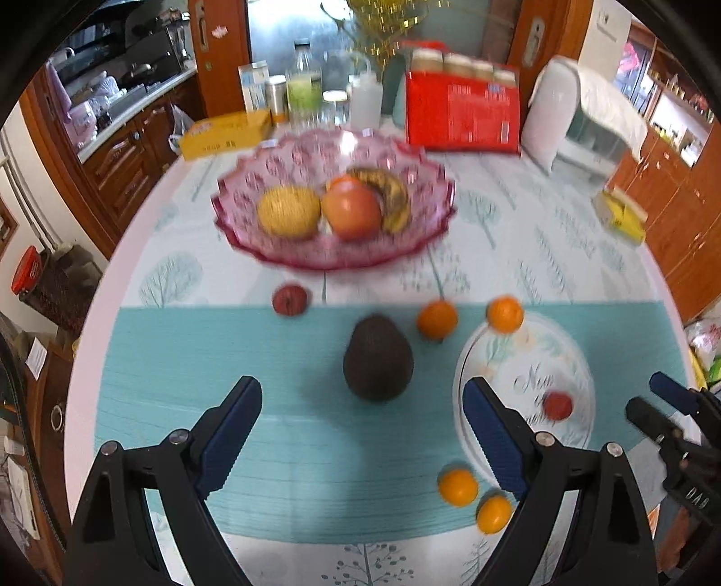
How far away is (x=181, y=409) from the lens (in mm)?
217

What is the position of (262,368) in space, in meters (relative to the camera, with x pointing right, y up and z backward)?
(-0.090, -0.059, -0.246)

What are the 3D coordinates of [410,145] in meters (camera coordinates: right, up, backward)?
(0.094, 0.292, -0.438)

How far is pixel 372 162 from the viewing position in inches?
14.27

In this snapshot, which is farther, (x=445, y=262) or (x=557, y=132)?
(x=557, y=132)

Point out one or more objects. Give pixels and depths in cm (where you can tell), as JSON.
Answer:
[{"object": "yellow packet", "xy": [624, 217]}, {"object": "yellow box", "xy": [223, 133], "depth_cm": 40.6}, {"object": "pink glass bowl", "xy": [271, 253]}, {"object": "small dark red fruit", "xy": [291, 300], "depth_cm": 25.5}, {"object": "white appliance", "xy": [581, 117]}, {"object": "red box", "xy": [462, 113], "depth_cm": 39.1}]

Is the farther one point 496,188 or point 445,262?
point 496,188

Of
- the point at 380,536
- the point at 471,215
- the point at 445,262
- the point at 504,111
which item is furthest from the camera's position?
the point at 504,111

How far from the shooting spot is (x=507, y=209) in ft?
1.277

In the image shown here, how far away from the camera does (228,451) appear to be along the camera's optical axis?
0.249 feet

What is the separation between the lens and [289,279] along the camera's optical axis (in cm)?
29.7

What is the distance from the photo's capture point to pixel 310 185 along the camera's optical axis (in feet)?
1.195

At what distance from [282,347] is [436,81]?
0.480 meters

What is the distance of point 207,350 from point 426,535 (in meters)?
0.273

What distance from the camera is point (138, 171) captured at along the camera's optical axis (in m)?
0.966

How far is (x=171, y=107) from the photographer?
106.2cm

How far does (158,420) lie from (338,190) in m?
0.305

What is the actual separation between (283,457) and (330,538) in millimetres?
86
